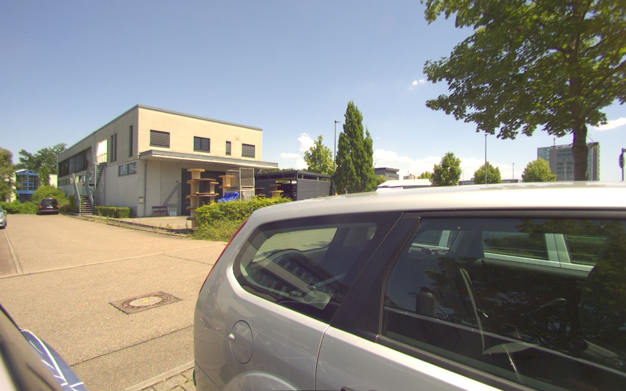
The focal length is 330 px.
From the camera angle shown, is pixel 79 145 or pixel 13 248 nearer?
pixel 13 248

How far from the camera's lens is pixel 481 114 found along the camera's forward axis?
10.1m

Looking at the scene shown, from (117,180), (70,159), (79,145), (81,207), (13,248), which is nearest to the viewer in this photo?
(13,248)

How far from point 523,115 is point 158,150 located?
26503 mm

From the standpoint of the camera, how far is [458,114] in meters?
10.7

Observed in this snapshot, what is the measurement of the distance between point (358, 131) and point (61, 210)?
118ft

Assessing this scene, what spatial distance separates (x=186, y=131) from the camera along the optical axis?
29.6 m

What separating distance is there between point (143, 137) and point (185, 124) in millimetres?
3870

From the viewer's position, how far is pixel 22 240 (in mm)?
13111

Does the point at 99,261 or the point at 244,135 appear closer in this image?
the point at 99,261

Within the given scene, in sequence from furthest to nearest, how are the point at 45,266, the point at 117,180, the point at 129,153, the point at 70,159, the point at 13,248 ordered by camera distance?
the point at 70,159 → the point at 117,180 → the point at 129,153 → the point at 13,248 → the point at 45,266

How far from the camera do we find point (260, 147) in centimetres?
3535

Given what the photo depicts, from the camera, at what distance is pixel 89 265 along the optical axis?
7.87 metres

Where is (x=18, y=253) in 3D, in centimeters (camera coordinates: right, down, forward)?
(-849, 170, 953)

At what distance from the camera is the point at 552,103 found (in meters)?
8.21

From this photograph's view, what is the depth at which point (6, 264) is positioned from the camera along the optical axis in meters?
8.05

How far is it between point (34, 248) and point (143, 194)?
17255 mm

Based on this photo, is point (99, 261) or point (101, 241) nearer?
point (99, 261)

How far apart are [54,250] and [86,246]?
88 cm

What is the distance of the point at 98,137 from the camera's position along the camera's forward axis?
121 ft

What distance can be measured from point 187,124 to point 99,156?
1582cm

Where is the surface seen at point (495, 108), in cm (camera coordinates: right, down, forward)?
(495, -220, 860)

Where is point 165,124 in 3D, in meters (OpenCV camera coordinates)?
(-12.45, -5.92, 28.33)
